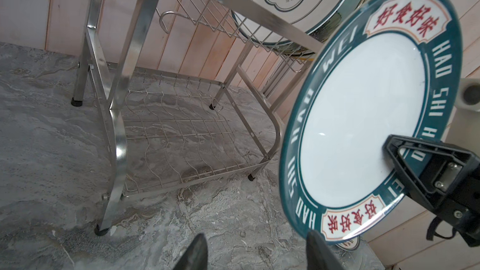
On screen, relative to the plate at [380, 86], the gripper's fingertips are lower.
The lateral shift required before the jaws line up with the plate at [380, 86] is 4 in to the right.
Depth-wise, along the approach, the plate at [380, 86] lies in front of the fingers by 4 in.
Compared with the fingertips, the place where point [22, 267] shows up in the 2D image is lower.
